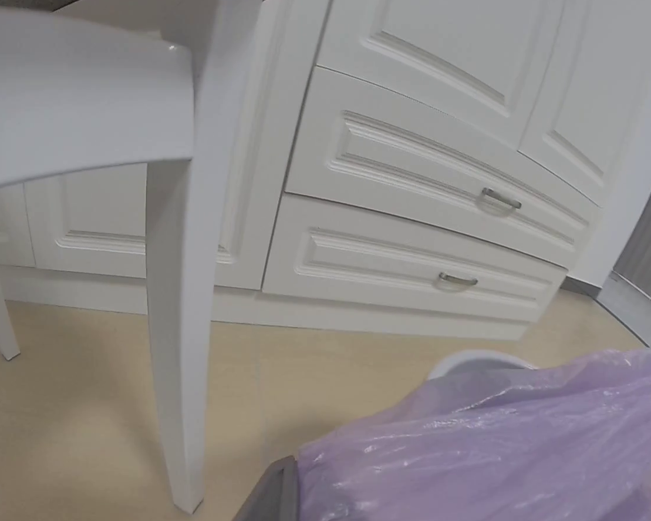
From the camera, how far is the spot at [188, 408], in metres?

0.167

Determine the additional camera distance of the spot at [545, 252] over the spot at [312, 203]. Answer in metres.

0.180

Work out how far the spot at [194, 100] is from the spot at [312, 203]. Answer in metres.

0.382

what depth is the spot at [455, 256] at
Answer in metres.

0.600

